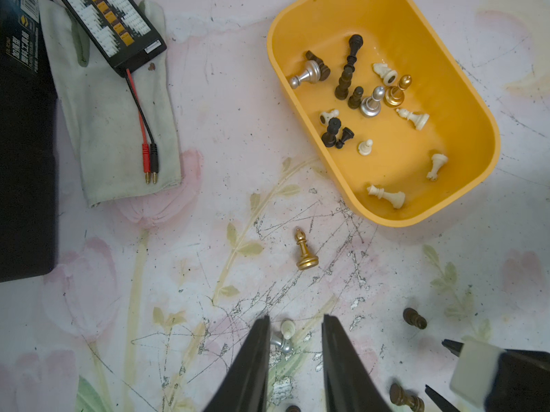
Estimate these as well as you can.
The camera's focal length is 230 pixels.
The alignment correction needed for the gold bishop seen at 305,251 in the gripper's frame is 0.01m to the right and 0.07m down.
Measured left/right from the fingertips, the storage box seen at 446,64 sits 0.15m to the right.
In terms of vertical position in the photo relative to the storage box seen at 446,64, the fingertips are further down.
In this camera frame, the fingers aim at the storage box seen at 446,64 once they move up.
